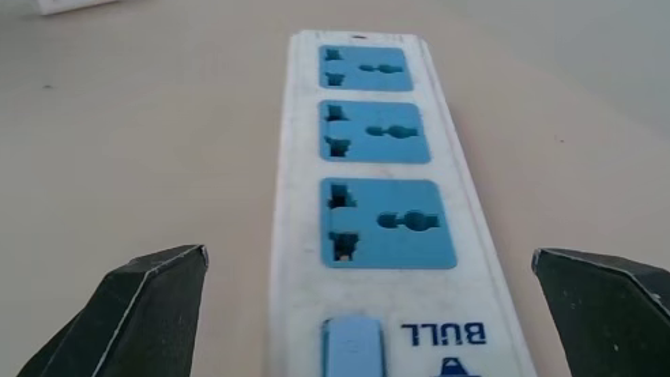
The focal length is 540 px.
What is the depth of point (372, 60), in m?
0.198
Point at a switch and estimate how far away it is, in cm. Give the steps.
Pixel: (353, 336)
Edge pixels: (324, 359), (383, 359)
Span in pixels = 383 − 324 = 59 px
Physical span ≈ 1.1 cm
Depth = focal length × physical span / span in pixels = 540 × 1.1 / 59 = 10.1 cm
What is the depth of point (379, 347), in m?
0.105
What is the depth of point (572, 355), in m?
0.091
